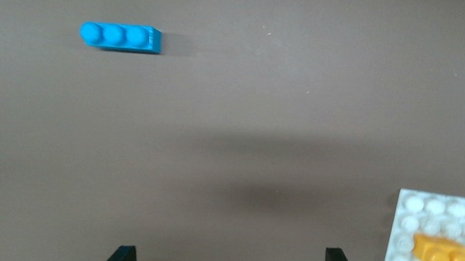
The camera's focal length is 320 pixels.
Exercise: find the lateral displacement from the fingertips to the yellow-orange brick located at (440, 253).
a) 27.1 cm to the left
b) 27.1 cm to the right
b) 27.1 cm to the right
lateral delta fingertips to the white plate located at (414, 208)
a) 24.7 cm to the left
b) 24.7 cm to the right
b) 24.7 cm to the right
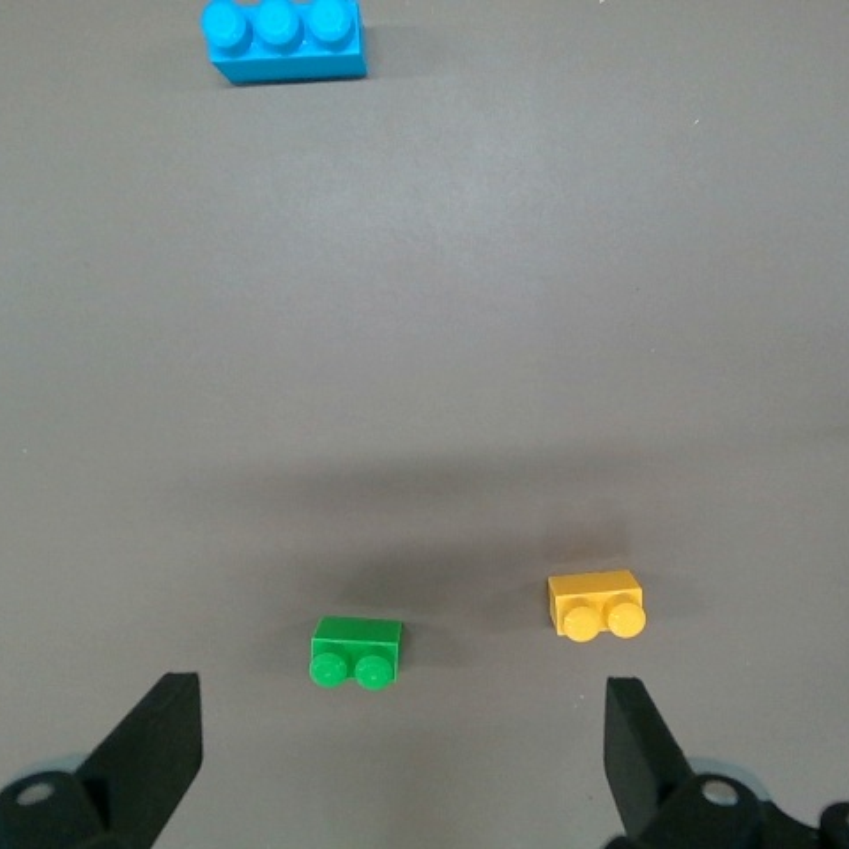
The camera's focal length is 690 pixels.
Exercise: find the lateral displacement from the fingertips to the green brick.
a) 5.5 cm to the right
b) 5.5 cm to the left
b) 5.5 cm to the left
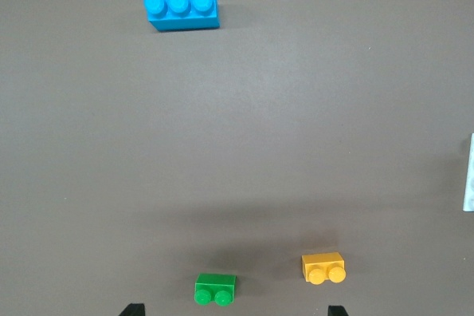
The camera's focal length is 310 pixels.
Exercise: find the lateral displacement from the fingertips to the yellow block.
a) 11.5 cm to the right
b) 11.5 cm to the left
a) 11.5 cm to the right
